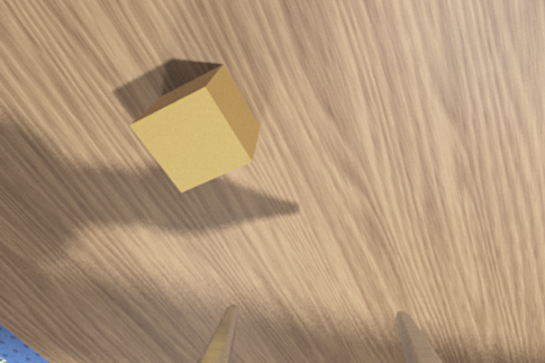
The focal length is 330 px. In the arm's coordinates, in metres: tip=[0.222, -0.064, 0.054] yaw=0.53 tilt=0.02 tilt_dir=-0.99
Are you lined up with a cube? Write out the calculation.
Cube: pixel (200, 130)
Where the gripper would land: (310, 209)
Gap right in the picture: about -0.037 m
Gap up in the picture: about 0.048 m
Picture right, in the arm's axes = (cos(yaw), sin(yaw)) = (cos(0.53), sin(0.53)) = (0.863, 0.506)
Picture up, in the arm's axes = (-sin(yaw), cos(yaw)) = (-0.506, 0.863)
Move = gap right * picture right + gap up * picture up = -0.037 * (0.863, 0.506) + 0.048 * (-0.506, 0.863) = (-0.056, 0.023) m
Target = tip + move = (0.222, -0.064) + (-0.056, 0.023) = (0.166, -0.041) m
Length of the move = sqrt((-0.056)^2 + 0.023^2) = 0.061 m
Lined up (within 0.02 m)? 0.061 >= 0.02, so no
